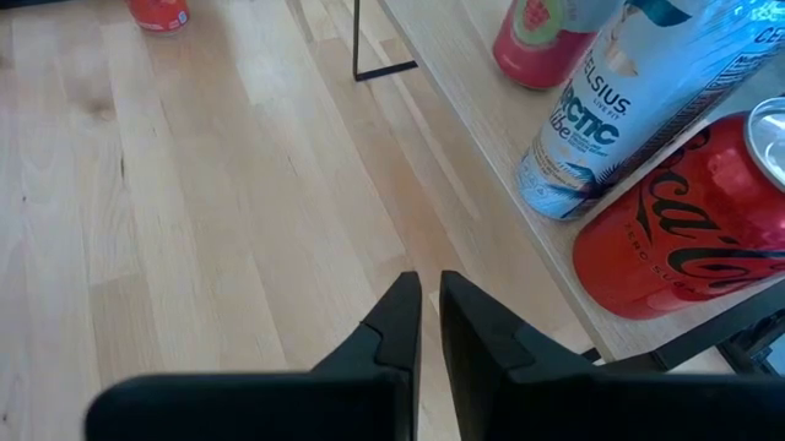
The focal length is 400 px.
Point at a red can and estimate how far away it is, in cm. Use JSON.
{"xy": [682, 244], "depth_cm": 16.9}
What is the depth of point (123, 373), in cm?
32.5
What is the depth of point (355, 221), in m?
0.41
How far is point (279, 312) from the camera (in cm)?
36.1
